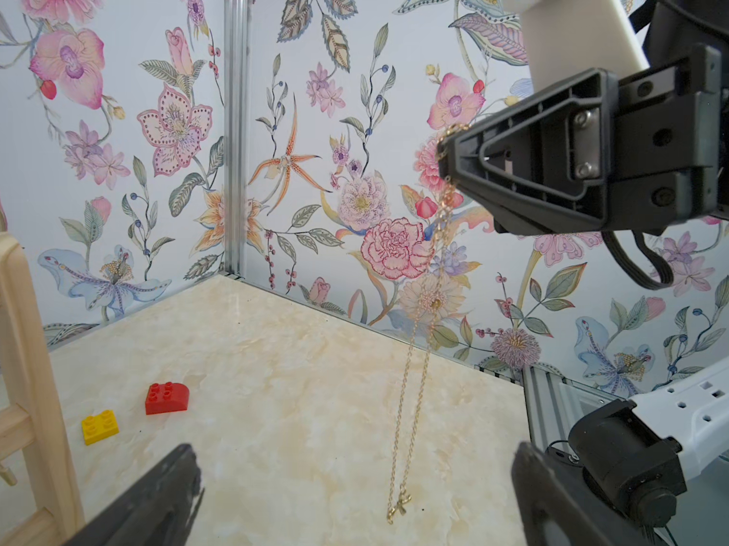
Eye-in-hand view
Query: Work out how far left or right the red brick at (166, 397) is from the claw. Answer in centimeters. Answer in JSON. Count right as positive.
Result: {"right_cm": -25.0}
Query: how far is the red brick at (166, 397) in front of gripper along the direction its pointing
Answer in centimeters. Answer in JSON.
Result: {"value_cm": 25.1}
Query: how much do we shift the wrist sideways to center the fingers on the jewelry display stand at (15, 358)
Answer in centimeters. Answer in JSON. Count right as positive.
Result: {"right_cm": -18.7}
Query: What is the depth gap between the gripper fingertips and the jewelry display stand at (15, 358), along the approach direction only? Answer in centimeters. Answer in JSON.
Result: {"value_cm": 7.7}
